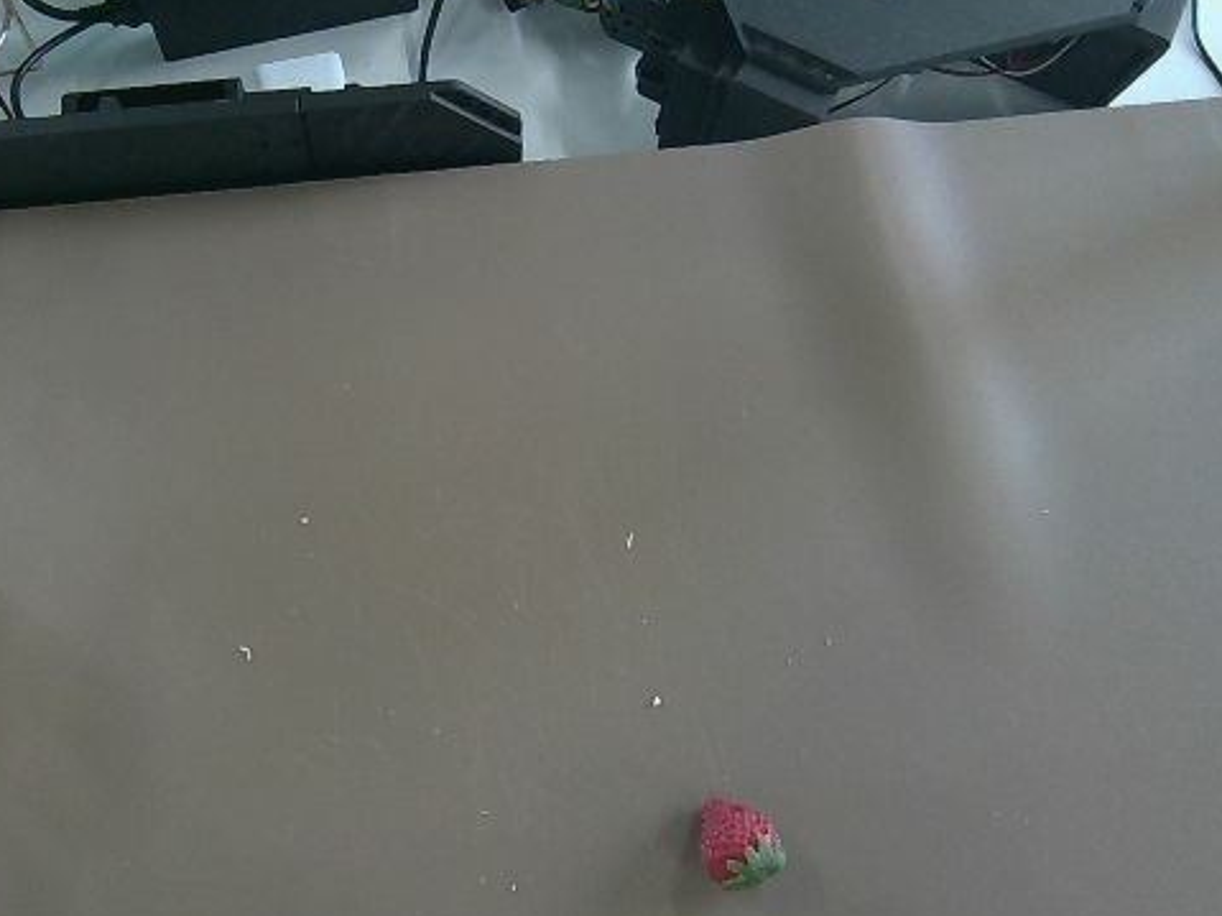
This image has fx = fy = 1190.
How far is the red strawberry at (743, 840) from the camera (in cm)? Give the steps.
Physical size ≈ 3.1 cm
Endpoints: (743, 805), (743, 889)
Apparent size = 889 − 805 = 84 px
Depth = focal length × physical size / apparent size = 1190 × 3.1 / 84 = 43.9 cm
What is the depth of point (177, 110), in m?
0.557
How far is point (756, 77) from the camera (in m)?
0.615
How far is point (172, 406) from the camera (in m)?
0.555
